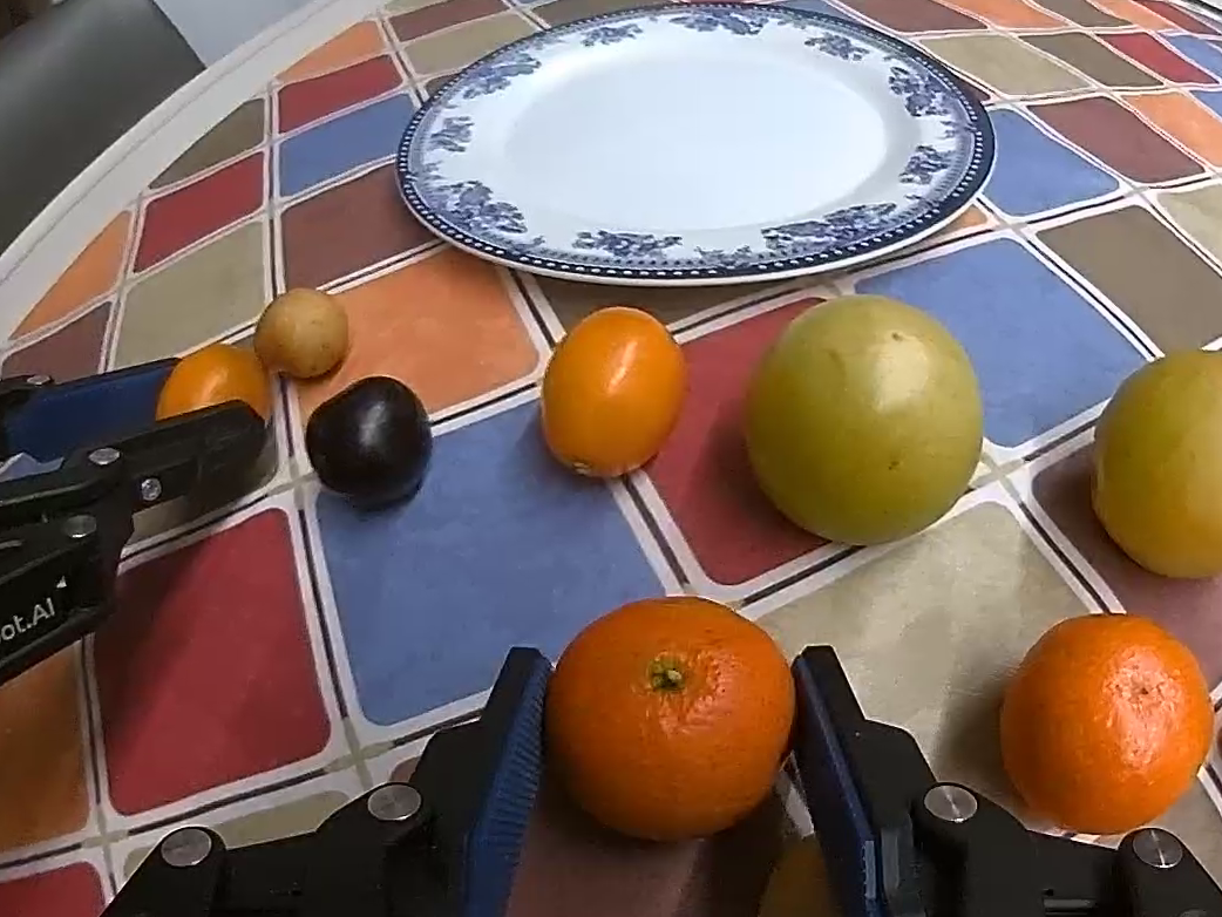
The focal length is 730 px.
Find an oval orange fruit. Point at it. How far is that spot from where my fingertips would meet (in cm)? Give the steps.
Where the fingertips would meet: pixel (676, 671), depth ≈ 12.9 cm
Oval orange fruit: pixel (669, 699), depth ≈ 9.9 cm
Ahead = object depth − fingertip depth = 9.9 − 12.9 = -3.0 cm
Right of the fingertips ≈ -0.1 cm
Down from the fingertips ≈ -0.4 cm
Straight-line distance = √(ahead² + right² + down²) = √((-3.0)² + (-0.1)² + (-0.4)²) = 3.0 cm
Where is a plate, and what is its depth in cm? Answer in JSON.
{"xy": [674, 143], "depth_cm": 23.9}
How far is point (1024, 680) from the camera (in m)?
0.109
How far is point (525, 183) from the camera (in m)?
0.227
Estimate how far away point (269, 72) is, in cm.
34.7
